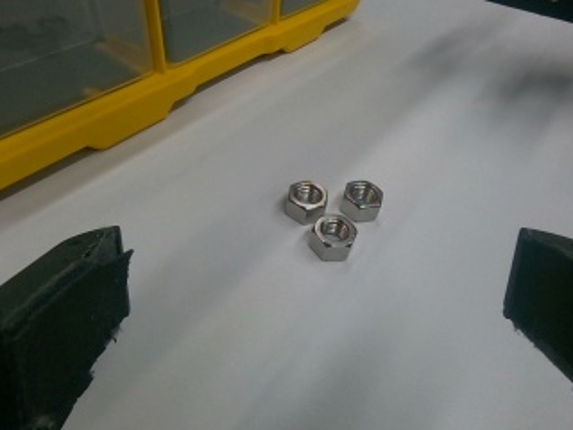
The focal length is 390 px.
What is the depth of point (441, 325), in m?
0.17
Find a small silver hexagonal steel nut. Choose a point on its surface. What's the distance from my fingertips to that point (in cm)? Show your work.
Where the fingertips would meet: at (316, 237), depth: about 11.2 cm
Small silver hexagonal steel nut: at (364, 196), depth: about 21.7 cm
Forward = object depth - fingertip depth = 21.7 - 11.2 = 10.5 cm
Right of the fingertips: about 3.7 cm
Down from the fingertips: about -1.7 cm
Straight-line distance = sqrt(forward^2 + right^2 + down^2) = sqrt(10.5^2 + 3.7^2 + (-1.7)^2) = 11.3 cm
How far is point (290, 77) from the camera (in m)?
0.32
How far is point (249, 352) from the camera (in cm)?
15.5
